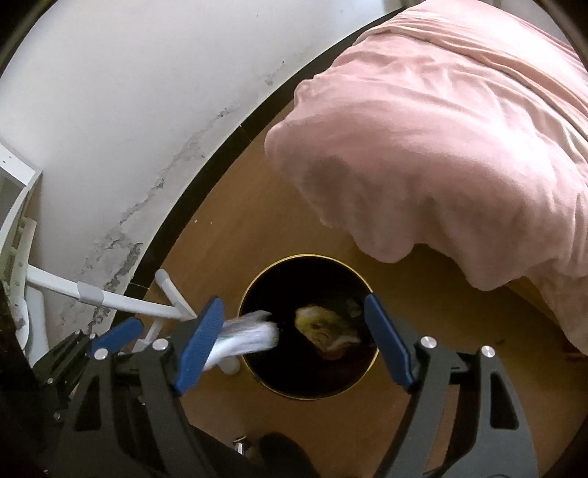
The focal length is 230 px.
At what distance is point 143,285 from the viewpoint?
0.841 metres

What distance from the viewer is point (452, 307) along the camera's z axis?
1.613ft

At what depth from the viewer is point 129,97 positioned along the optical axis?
0.465 meters

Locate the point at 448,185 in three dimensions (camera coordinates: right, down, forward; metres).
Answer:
(0.141, -0.051, 0.167)

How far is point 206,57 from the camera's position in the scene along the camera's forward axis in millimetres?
586

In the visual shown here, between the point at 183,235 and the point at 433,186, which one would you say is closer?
the point at 433,186

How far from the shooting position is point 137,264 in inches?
31.06

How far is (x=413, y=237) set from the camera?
0.289 metres

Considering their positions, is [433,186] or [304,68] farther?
[304,68]

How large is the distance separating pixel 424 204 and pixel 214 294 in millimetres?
717

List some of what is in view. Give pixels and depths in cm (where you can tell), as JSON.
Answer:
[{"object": "yellowish scrap", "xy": [323, 331], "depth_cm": 50.0}, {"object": "pink blanket", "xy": [441, 146], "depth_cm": 16.4}, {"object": "blurred white wad", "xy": [250, 332]}]

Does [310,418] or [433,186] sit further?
[310,418]

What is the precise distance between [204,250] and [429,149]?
32.38 inches

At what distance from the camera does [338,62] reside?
12.42 inches

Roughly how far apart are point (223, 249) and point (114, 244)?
465 millimetres

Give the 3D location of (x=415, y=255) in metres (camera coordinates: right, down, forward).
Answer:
(0.344, 0.041, 0.578)

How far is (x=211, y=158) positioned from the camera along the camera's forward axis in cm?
86.0

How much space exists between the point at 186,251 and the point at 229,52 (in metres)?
0.852
